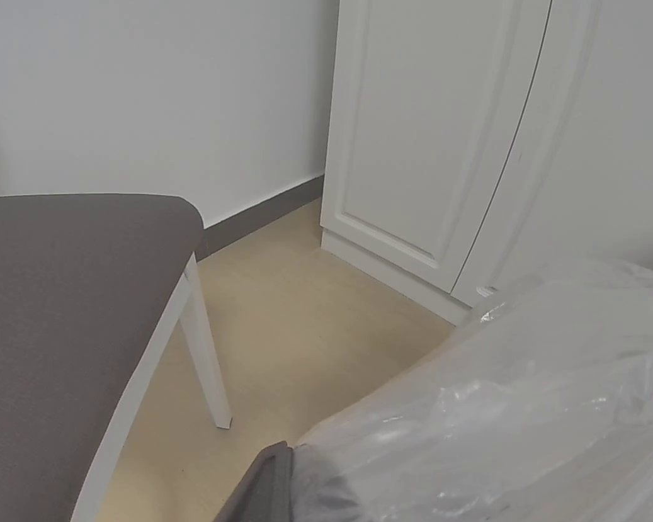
1. How far away from the viewer does pixel (395, 303) sit?
approximately 83.5 cm
2. what is distance of pixel (20, 118) to the camera
approximately 37.6 cm
3. Measure how much further back pixel (456, 15) is relative to pixel (177, 301).
approximately 20.0 cm
